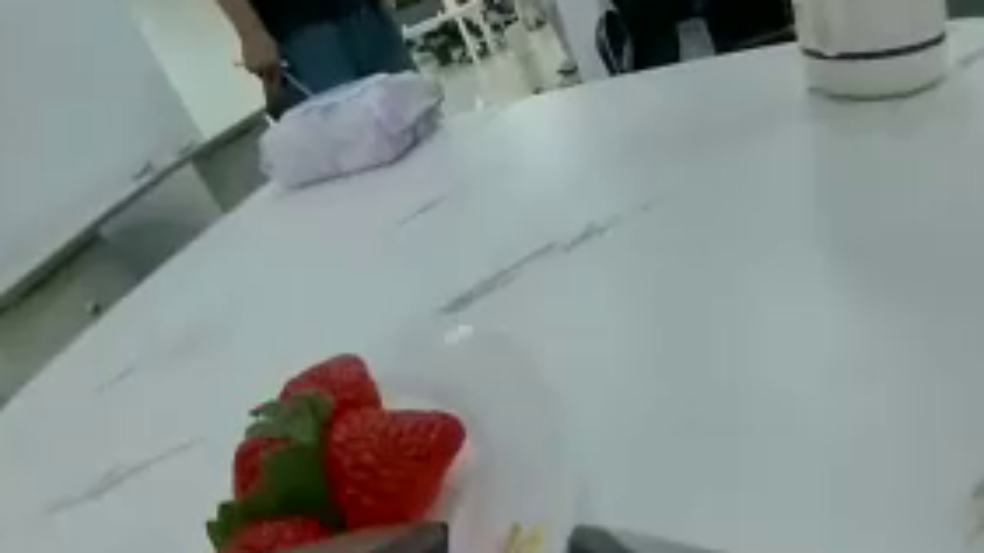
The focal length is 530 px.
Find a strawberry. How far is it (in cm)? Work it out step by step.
Position in the image: (383, 460)
Endpoints: (327, 467), (446, 467)
Size in the image = 446 - 327 = 119 px
Real size: about 3.2 cm
Depth = focal length * real size / size in the image = 530 * 3.2 / 119 = 14.3 cm
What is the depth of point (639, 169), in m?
0.271
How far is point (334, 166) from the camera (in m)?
0.474
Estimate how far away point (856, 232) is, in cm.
16.7
